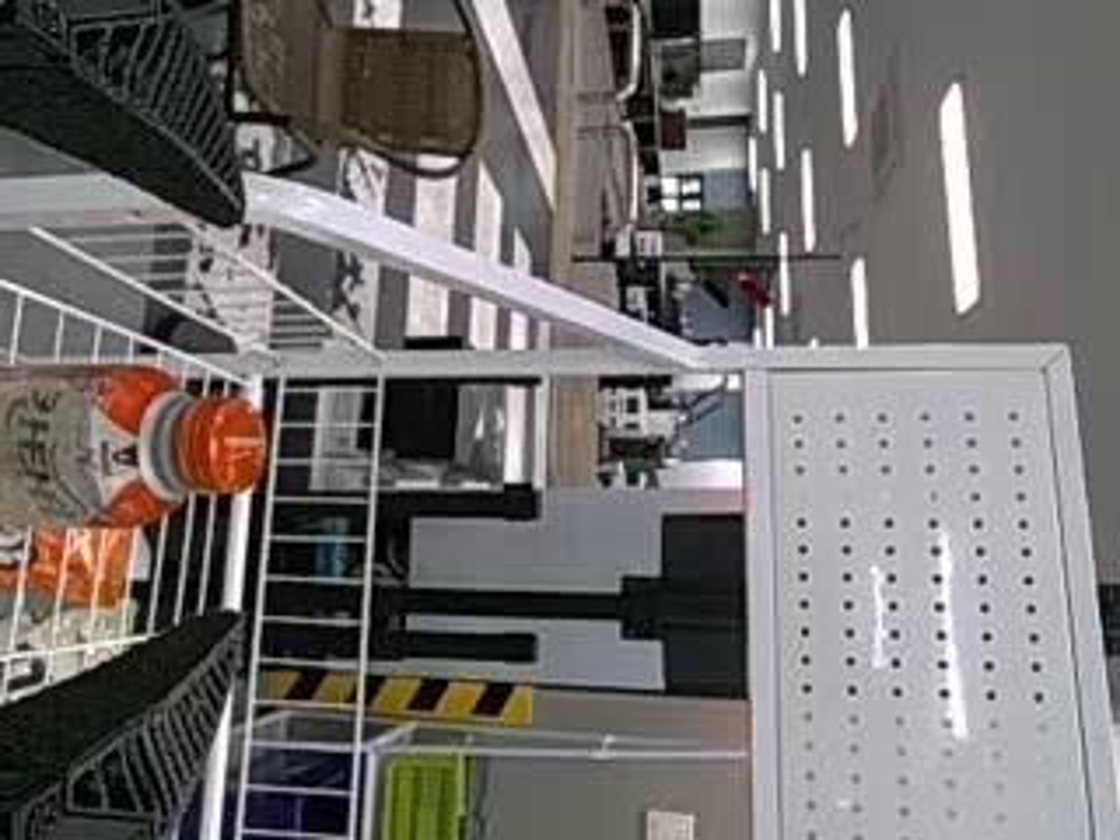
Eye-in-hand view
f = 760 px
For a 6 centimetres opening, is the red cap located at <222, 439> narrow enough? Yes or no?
Yes.

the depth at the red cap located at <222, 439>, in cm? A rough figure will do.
Approximately 29 centimetres.

